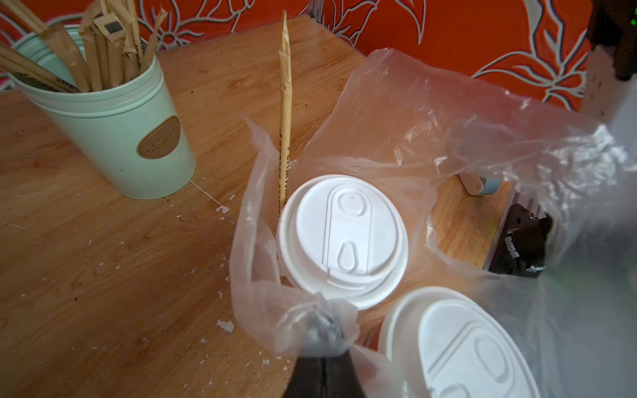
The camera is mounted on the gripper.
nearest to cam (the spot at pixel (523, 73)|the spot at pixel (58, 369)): The spot at pixel (58, 369)
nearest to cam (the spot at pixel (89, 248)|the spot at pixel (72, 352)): The spot at pixel (72, 352)
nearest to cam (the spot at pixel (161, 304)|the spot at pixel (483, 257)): The spot at pixel (161, 304)
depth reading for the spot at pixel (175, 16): 445mm
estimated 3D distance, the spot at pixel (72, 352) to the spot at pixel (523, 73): 856mm
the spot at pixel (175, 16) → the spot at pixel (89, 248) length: 432mm
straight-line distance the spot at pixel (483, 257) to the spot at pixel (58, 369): 546mm
